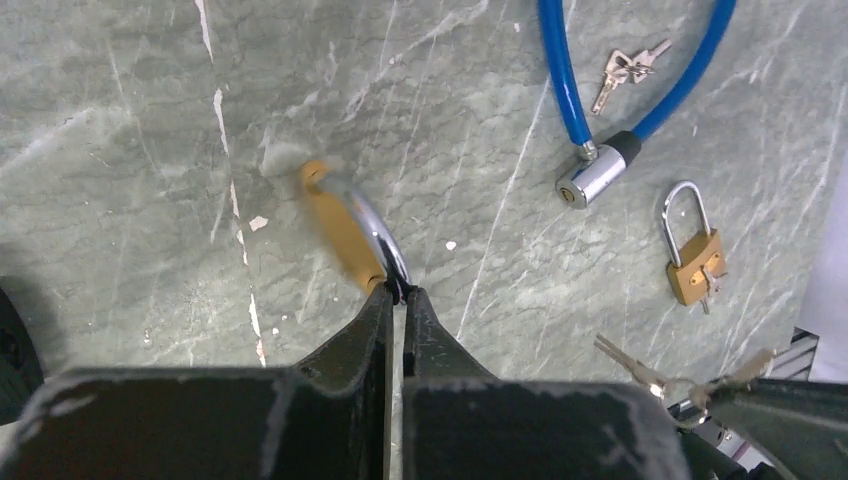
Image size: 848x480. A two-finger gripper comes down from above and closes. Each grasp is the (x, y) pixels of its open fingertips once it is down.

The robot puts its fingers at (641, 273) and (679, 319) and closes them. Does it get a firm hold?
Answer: No

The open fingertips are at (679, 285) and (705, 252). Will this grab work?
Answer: No

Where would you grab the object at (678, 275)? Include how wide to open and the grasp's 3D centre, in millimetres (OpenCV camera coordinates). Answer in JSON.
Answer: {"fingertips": [[661, 282], [713, 219]], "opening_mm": 75, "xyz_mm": [229, 7, 371]}

